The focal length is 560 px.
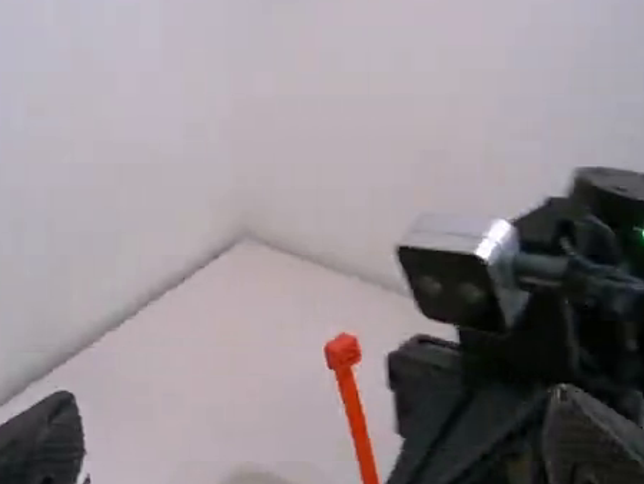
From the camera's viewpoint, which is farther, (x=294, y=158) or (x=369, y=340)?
(x=294, y=158)

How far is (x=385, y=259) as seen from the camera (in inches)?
39.89

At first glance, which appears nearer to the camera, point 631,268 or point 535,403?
point 535,403

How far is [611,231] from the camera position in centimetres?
24.4

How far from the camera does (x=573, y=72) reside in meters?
0.809

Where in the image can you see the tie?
(355,431)

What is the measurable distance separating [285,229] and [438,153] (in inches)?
12.63

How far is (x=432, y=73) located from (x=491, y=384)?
733 millimetres

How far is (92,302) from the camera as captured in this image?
71.7 centimetres

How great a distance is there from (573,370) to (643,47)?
0.728 meters

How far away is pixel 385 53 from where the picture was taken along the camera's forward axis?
0.883 meters

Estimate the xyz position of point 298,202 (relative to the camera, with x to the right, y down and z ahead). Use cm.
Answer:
(-4.4, -7.3, 102.9)

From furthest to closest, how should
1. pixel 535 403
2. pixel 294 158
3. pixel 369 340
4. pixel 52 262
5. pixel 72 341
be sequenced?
1. pixel 294 158
2. pixel 369 340
3. pixel 72 341
4. pixel 52 262
5. pixel 535 403

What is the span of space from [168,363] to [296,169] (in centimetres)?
43.8

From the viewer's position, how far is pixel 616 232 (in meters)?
0.247

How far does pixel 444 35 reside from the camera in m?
0.846

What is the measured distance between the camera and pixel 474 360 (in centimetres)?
23.8

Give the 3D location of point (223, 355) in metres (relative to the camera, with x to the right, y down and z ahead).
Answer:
(-0.130, 0.149, 0.743)
